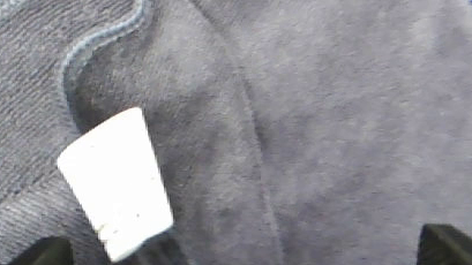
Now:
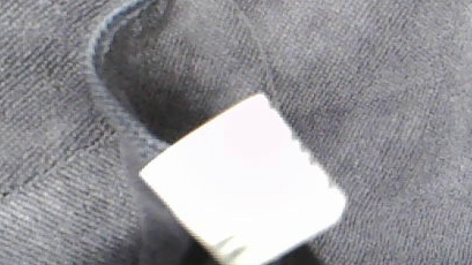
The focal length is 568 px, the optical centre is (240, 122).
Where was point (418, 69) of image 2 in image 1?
[371, 80]
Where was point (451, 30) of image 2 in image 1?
[398, 46]
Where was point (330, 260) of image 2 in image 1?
[301, 247]
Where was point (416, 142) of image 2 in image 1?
[372, 142]
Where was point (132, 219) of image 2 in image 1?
hidden
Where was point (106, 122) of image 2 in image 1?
hidden
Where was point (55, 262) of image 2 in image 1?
hidden
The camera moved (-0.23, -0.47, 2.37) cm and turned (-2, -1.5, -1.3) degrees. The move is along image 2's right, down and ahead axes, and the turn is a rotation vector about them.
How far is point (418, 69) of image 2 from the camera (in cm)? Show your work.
In image 1: (371, 80)
Lens distortion: small
With the camera's turn undone = (371, 80) rotated by (2, 1.5, 1.3) degrees = (388, 63)
Shift in x = 388 − 418 = -30 px
Pixels from centre = 388 − 240 = 148 px
Depth = (focal length × move right − pixels from centre × move ahead) / shift = (568 × (-0.23) − 148 × 2.37) / (-30) = (-130.64 − 350.76) / (-30) = -481.4 / (-30) = 16.0 cm
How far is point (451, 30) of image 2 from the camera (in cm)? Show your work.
In image 1: (398, 46)
Lens distortion: small
With the camera's turn undone = (398, 46) rotated by (2, 1.5, 1.3) degrees = (417, 29)
Shift in x = 417 − 451 = -34 px
Pixels from centre = 417 − 240 = 177 px
Depth = (focal length × move right − pixels from centre × move ahead) / shift = (568 × (-0.23) − 177 × 2.37) / (-34) = (-130.64 − 419.49) / (-34) = -550.13 / (-34) = 16.2 cm
